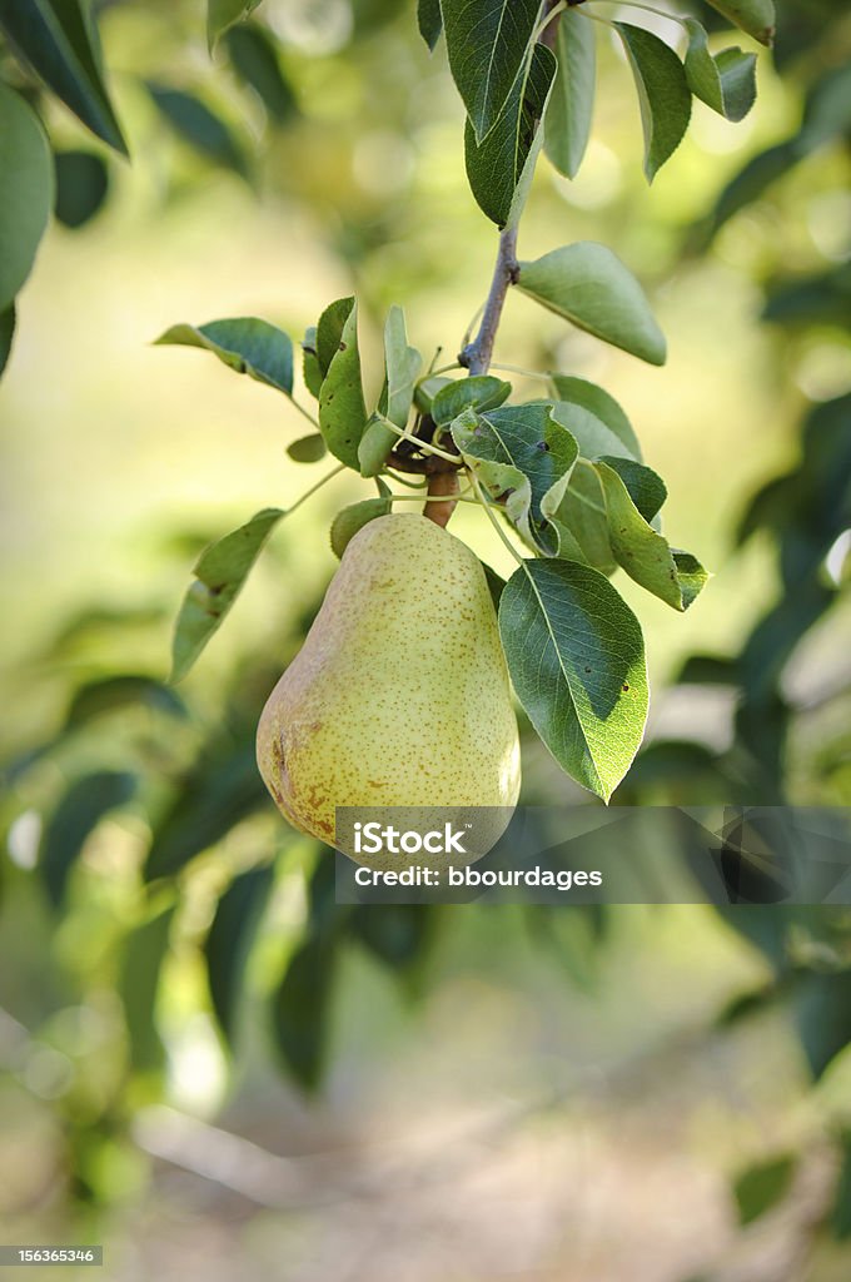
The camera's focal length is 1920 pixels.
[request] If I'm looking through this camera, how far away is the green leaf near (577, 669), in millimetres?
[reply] 500 mm
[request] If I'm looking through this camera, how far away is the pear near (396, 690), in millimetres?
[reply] 529 mm
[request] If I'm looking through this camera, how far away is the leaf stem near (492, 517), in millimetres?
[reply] 532 mm
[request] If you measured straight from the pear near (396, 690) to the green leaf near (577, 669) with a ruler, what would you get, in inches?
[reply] 2.2 in
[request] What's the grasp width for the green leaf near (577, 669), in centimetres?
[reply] 3.5 cm
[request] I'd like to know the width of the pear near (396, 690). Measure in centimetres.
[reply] 6.4 cm
